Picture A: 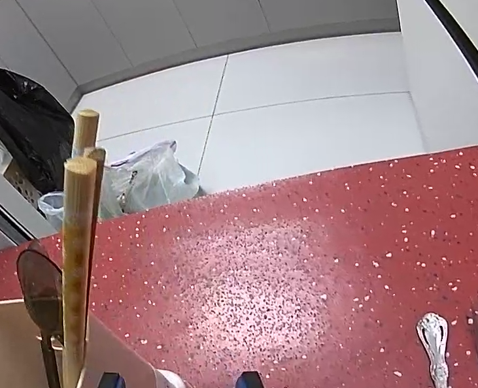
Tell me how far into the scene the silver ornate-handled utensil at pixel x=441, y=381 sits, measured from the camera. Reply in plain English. Roughly 211 mm from the viewpoint.
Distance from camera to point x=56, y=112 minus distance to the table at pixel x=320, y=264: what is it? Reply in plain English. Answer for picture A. It's 519 mm deeper.
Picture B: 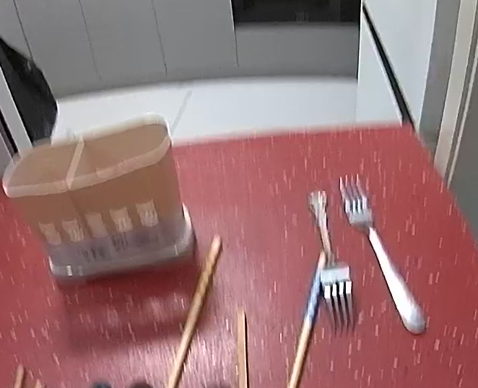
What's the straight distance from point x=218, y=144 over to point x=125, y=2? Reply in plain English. Around 1607 mm.
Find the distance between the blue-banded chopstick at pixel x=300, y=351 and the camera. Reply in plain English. Roughly 347 mm.
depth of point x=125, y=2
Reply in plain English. The camera is 1896 mm from point x=125, y=2.
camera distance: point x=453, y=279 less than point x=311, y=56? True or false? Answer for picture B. true
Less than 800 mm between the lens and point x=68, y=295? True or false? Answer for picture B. true
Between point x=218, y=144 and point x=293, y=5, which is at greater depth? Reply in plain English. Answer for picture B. I think point x=293, y=5.
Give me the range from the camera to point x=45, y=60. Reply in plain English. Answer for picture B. 2108 mm, roughly.
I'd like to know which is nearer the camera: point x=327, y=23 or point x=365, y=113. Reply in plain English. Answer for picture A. Point x=365, y=113 is closest.
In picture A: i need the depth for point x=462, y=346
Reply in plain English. It's 225 mm away.
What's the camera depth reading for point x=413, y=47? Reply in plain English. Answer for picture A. Around 1007 mm.
